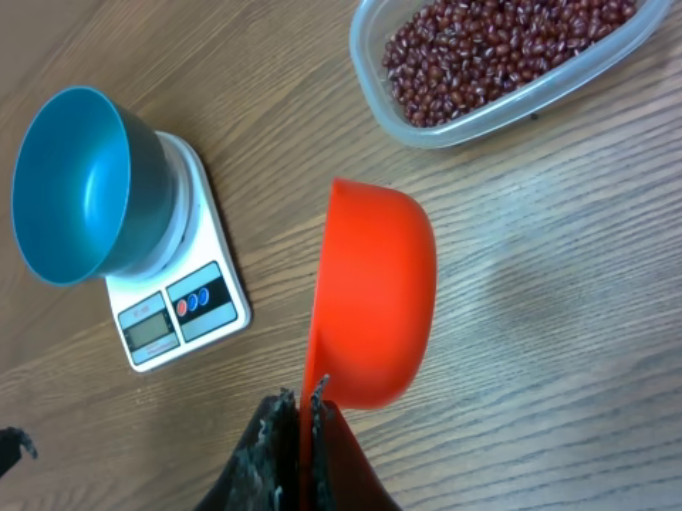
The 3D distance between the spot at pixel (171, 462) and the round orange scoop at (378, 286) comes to 42 cm.
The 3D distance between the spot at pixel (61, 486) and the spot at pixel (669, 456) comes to 57 cm.
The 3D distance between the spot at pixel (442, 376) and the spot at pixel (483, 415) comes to 3 cm.
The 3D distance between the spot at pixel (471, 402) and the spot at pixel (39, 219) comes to 41 cm.
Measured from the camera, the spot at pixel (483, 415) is 31 cm away.
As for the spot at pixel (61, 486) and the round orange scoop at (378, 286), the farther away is the spot at pixel (61, 486).
